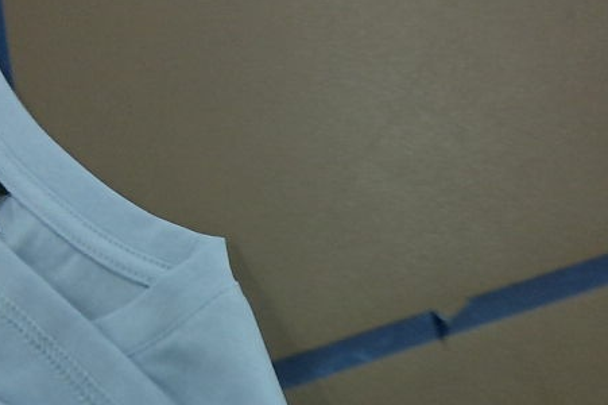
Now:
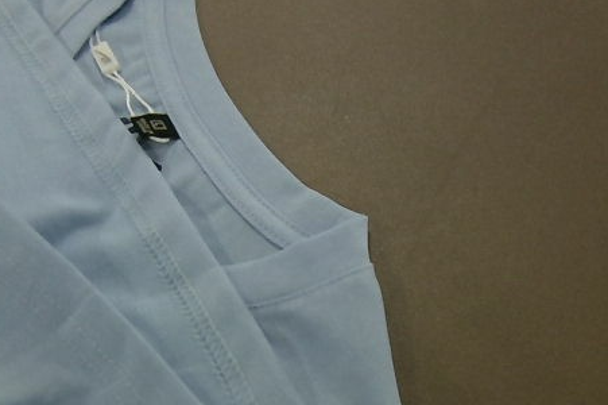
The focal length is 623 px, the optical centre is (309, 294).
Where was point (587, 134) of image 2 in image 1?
out of view
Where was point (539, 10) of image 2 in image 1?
out of view
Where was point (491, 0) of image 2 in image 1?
out of view
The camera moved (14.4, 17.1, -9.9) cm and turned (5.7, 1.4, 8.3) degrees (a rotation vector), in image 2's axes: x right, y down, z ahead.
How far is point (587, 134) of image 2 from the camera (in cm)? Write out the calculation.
In image 1: out of view, so can't triangulate
Depth by eye: about 21.9 cm
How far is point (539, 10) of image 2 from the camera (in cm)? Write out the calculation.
In image 1: out of view, so can't triangulate
Depth by eye: about 24.8 cm
